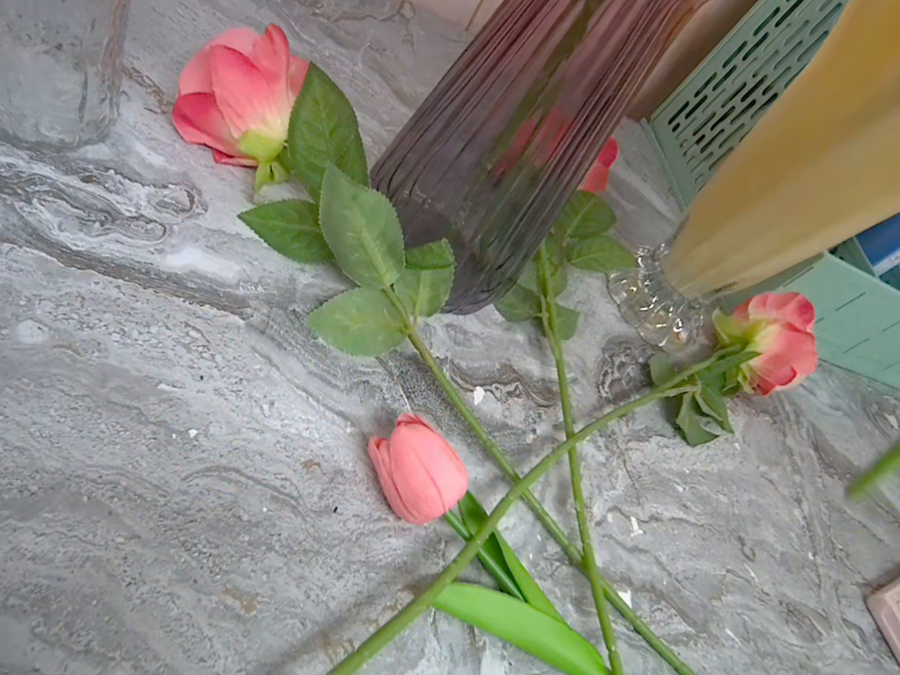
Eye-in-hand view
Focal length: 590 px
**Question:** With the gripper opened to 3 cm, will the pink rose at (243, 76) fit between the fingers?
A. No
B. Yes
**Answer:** A

